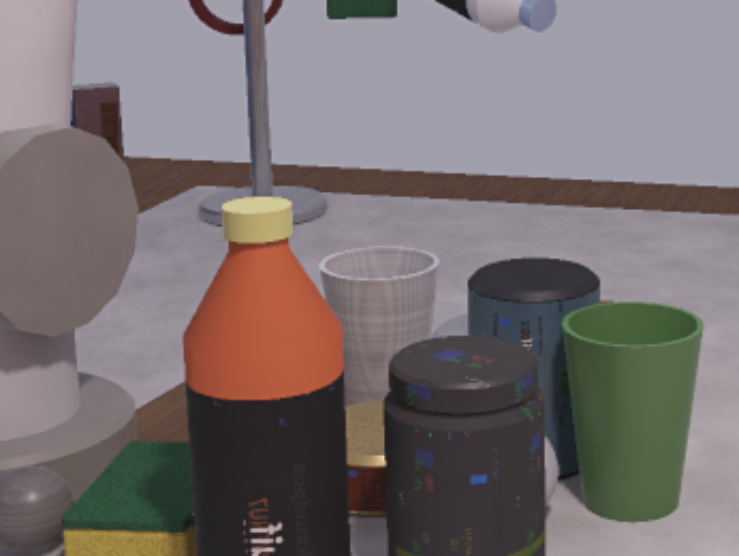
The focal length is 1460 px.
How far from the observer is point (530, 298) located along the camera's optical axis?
0.776 metres

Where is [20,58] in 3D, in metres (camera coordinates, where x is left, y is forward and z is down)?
(0.178, 0.774, -0.113)

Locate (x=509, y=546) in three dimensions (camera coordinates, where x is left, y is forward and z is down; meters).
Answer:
(-0.063, 0.659, 0.120)

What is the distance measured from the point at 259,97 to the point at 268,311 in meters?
0.766

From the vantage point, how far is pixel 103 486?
0.750 meters

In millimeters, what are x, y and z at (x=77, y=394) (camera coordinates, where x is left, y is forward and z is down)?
(161, 851, 64)

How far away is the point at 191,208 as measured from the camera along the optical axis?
144.8cm

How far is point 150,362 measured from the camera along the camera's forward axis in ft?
3.373

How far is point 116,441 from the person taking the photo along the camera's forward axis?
829mm

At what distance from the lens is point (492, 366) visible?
656 mm

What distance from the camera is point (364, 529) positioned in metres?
0.768

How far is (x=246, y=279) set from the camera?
63.9 cm

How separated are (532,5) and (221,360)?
614mm

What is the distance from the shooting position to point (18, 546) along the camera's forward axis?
0.749 m
